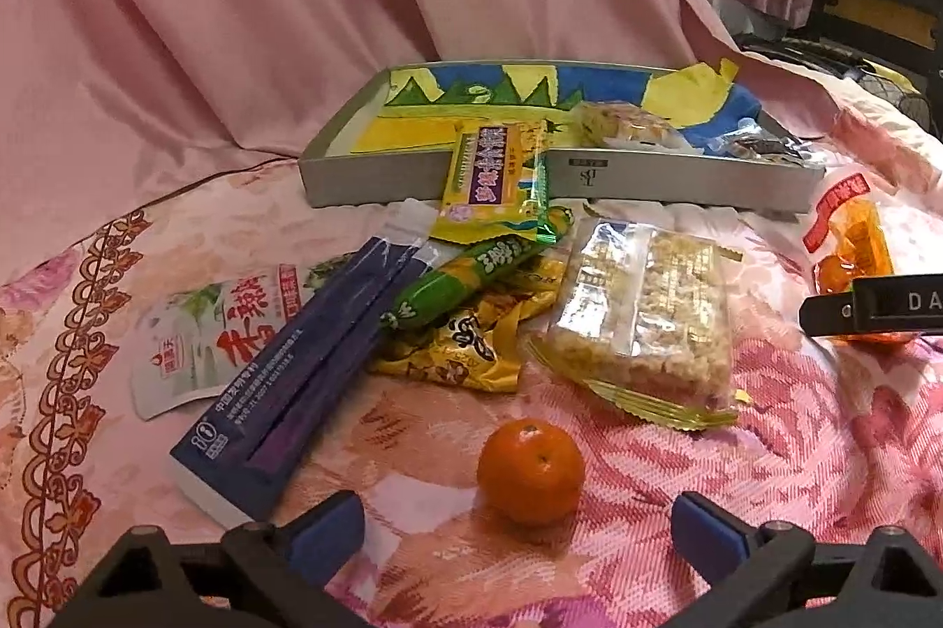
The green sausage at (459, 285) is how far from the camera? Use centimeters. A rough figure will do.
21
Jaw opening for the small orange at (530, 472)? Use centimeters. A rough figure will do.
3
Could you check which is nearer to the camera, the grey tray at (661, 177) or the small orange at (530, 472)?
small orange
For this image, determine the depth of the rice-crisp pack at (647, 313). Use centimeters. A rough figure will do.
20
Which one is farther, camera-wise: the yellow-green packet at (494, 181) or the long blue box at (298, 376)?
yellow-green packet
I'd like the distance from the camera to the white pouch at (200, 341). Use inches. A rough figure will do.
8
